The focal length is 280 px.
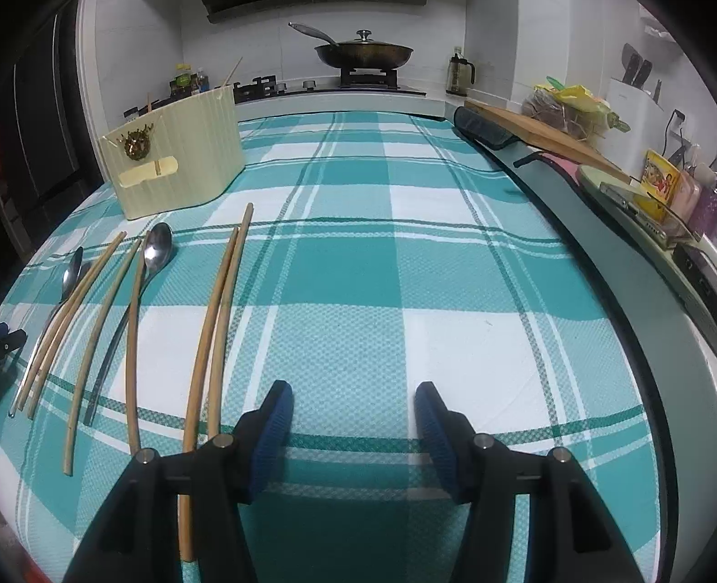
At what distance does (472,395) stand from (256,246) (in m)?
0.181

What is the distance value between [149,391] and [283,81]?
51.72 inches

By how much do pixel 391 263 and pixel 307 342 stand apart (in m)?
0.080

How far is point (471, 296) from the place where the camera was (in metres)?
0.168

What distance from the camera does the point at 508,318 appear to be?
0.154m

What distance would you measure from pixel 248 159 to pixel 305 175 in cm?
13.8

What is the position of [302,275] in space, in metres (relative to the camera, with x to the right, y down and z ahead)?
(-0.037, -0.011, 0.181)

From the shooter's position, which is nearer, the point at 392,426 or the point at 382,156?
the point at 392,426

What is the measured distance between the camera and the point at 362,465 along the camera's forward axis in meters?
0.100

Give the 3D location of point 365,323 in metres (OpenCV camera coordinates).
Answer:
(0.004, 0.017, 0.153)

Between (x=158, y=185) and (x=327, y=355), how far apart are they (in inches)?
10.92

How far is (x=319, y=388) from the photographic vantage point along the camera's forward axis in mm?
126

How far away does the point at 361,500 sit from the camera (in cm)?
8.9

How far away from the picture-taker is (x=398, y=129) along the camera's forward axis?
18.73 inches

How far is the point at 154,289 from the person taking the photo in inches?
6.87

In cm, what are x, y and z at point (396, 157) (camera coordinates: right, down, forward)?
(5.2, -18.1, 34.4)

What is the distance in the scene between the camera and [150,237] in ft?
0.620

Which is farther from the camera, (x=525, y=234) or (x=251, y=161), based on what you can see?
(x=251, y=161)

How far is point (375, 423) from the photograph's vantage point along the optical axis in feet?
0.373

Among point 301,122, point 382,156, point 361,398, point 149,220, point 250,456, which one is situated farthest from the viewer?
point 301,122

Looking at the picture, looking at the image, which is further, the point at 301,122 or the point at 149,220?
the point at 301,122

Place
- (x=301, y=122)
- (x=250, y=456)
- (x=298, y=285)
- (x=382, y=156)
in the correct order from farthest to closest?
1. (x=301, y=122)
2. (x=382, y=156)
3. (x=298, y=285)
4. (x=250, y=456)

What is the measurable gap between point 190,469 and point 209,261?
0.169 meters
